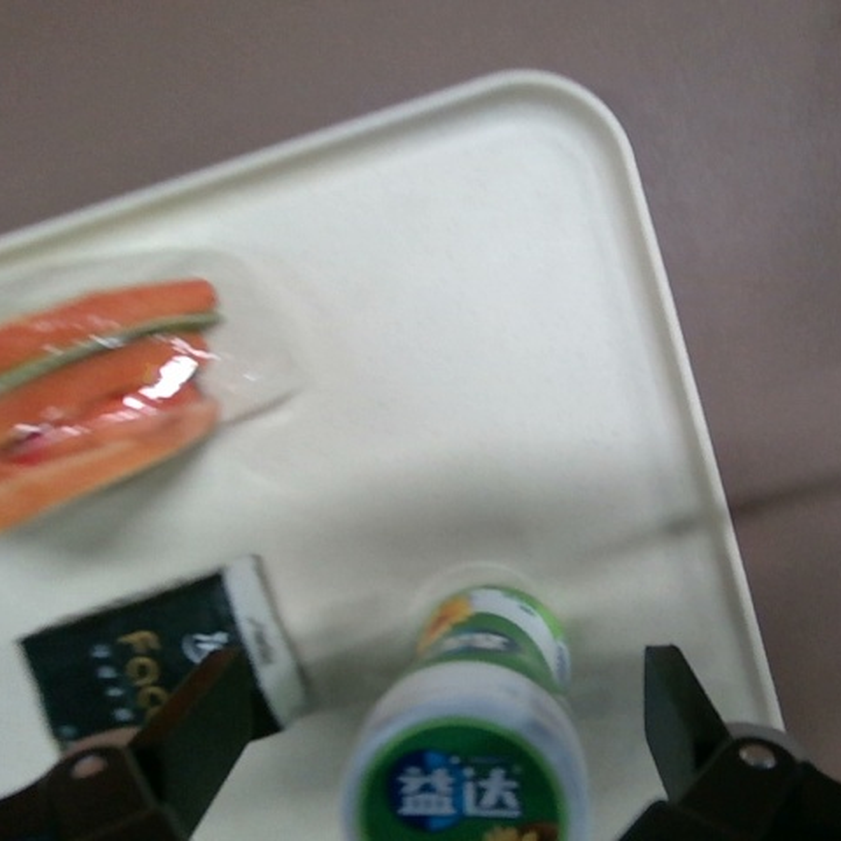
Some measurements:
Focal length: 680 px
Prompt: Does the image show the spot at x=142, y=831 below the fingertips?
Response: Yes.

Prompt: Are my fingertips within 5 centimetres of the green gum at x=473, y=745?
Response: Yes.

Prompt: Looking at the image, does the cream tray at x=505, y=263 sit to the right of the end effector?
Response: Yes.

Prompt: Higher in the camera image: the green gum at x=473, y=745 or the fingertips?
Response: The fingertips.

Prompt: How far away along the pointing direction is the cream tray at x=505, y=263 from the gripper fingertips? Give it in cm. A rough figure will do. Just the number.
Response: 7

